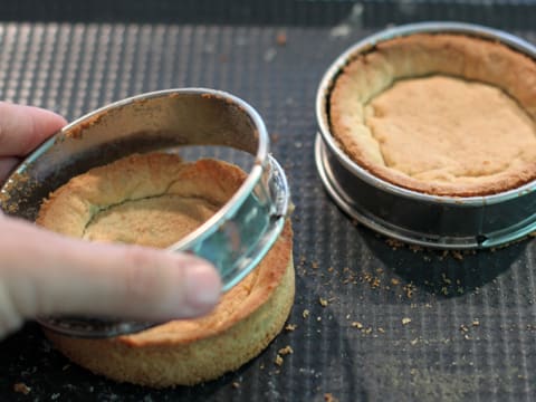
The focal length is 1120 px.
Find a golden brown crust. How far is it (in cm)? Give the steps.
Position in the image: (185, 335)
Edge pixels: (114, 163), (226, 371)
Size in the image = √((226 − 114)² + (371 − 163)²) = 236 px
Real size ≈ 7.3 cm
Depth = focal length × real size ÷ size in the image = 1120 × 7.3 ÷ 236 = 34.6 cm
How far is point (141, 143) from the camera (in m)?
0.39
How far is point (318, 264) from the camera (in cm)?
38.5
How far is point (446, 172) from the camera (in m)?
0.39
